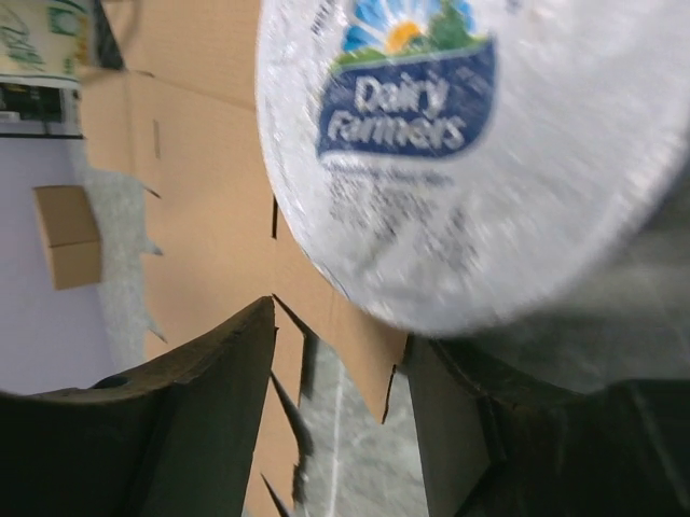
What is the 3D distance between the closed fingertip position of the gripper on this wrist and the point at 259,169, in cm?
10.4

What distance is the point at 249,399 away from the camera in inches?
4.38

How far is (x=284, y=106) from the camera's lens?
0.079 meters

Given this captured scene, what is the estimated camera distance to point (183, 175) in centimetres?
30.2

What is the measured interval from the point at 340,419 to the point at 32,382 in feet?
2.222

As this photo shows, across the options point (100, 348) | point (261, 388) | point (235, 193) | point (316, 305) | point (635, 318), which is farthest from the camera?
point (100, 348)

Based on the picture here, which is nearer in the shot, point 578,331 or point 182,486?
point 182,486

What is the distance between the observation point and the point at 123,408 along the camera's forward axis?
5.2 cm

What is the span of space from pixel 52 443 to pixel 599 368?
113 millimetres

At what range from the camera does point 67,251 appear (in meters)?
0.570

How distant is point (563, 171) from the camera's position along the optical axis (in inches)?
1.74

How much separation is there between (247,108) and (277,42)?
0.497ft

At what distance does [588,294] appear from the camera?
0.345ft

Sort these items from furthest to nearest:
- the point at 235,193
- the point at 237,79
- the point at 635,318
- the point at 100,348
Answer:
the point at 100,348 > the point at 235,193 > the point at 237,79 > the point at 635,318

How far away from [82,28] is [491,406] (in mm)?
439

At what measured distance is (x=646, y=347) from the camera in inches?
3.82

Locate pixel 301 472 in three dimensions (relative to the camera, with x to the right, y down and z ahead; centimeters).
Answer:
(-2.9, 12.3, 23.9)

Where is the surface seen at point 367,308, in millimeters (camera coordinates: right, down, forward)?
(2, 9, 70)

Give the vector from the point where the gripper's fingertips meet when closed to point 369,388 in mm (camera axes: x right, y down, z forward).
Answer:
(12, 36, 26)

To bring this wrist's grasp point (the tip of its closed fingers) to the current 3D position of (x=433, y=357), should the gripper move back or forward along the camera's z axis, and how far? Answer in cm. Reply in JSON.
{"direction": "back", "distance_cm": 5.6}

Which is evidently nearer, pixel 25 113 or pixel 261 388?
pixel 261 388

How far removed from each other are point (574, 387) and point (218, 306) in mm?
236

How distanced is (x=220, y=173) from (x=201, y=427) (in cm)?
20.2

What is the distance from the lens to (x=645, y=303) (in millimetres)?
96

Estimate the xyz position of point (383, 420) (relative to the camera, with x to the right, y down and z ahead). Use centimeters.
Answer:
(1.2, 6.8, 17.4)

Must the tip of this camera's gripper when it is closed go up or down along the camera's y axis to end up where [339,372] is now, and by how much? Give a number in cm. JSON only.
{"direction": "down", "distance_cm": 3.4}

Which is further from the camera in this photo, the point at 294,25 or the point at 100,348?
the point at 100,348
